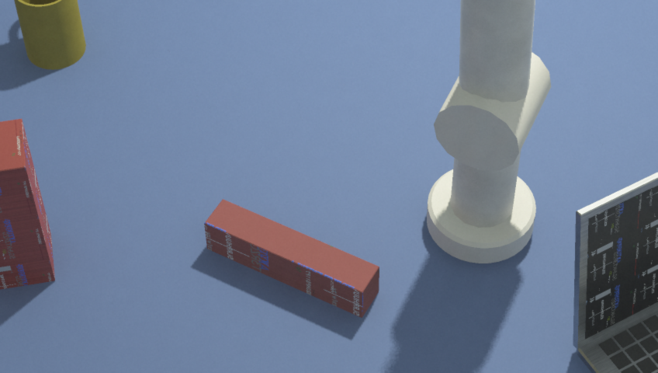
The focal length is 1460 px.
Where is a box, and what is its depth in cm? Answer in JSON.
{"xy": [292, 258], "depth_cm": 152.4}
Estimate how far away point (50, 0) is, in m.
1.774
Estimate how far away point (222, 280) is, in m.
1.564
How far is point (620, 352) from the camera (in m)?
1.486
